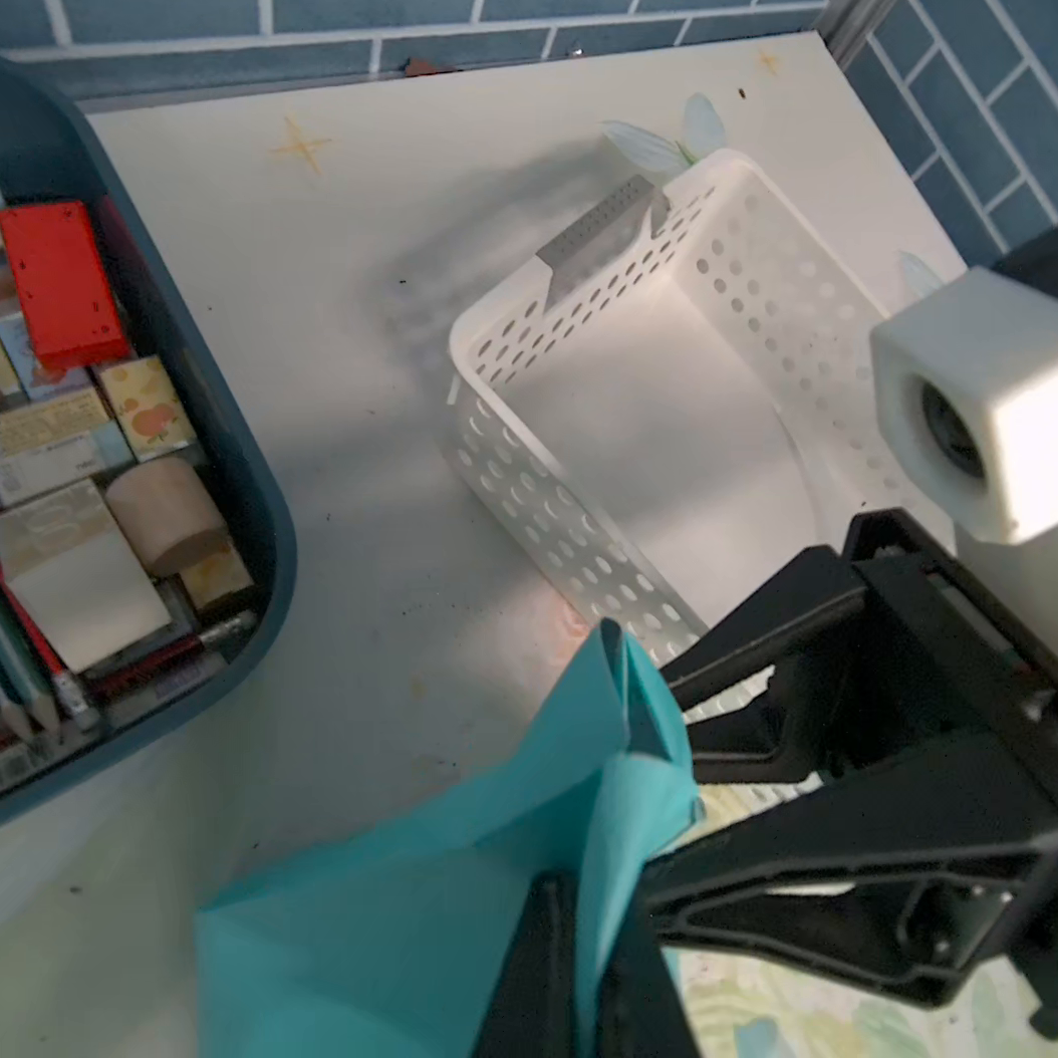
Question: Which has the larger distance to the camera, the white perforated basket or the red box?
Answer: the white perforated basket

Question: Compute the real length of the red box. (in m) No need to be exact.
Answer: I'd put the red box at 0.06 metres.

